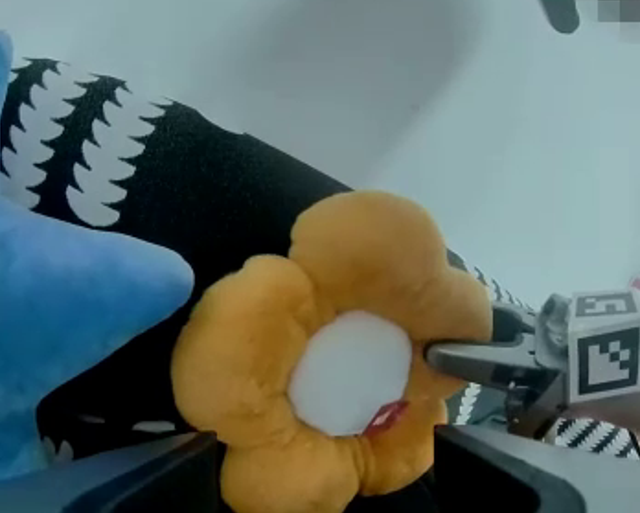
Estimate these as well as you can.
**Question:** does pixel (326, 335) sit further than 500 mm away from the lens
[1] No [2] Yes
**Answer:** 1

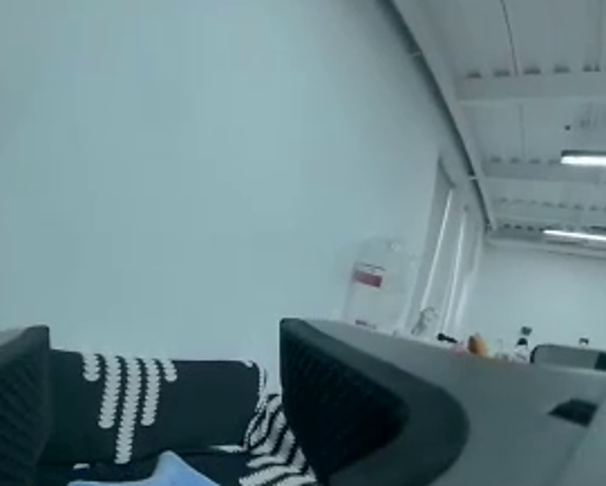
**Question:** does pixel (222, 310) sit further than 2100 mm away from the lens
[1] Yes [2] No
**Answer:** 2

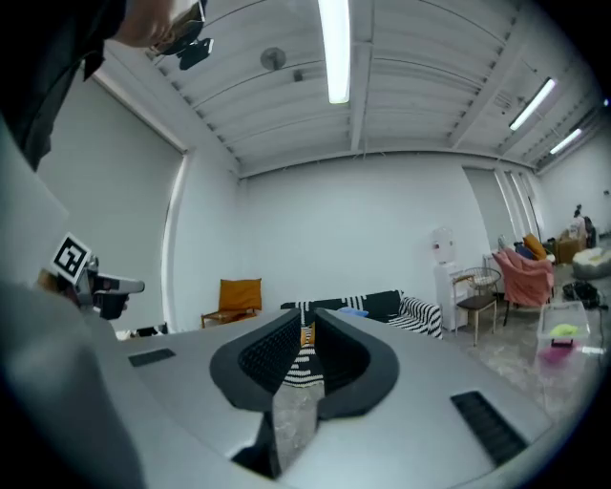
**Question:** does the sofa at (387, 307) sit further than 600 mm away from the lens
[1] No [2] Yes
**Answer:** 2

